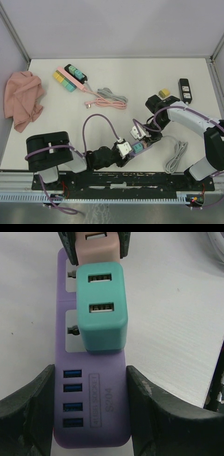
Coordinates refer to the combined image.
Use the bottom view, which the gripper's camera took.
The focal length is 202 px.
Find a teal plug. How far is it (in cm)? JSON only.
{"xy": [100, 307], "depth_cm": 10.3}
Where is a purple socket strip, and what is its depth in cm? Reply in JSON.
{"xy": [91, 409], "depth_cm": 12.5}
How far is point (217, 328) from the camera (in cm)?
17.7
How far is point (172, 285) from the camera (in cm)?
19.6
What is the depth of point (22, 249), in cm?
22.2
